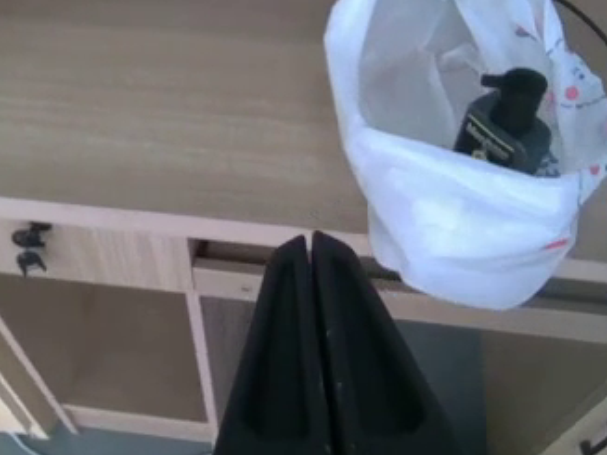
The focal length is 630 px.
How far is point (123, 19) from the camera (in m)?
0.72
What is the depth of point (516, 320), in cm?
63.7
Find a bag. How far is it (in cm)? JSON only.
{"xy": [440, 21], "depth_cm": 64.5}
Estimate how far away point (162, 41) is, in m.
0.69
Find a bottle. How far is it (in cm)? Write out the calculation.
Position in the image: (502, 130)
Opposite edges: (472, 102), (548, 130)
Size in the image = sqrt((548 - 472)^2 + (130 - 102)^2) = 81 px
True size: about 6.1 cm
Depth = focal length * true size / size in the image = 630 * 6.1 / 81 = 47.4 cm
